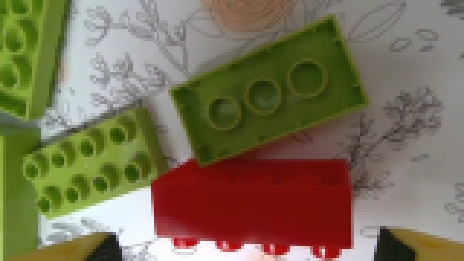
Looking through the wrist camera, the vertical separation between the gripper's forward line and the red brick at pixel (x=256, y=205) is 0.6 cm up.
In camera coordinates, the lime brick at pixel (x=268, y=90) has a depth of 11.7 cm.
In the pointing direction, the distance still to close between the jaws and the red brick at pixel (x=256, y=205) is 1.0 cm.
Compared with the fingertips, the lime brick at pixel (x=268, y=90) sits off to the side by 0.7 cm to the right.
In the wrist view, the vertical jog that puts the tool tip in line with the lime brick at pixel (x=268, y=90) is 3.2 cm up.
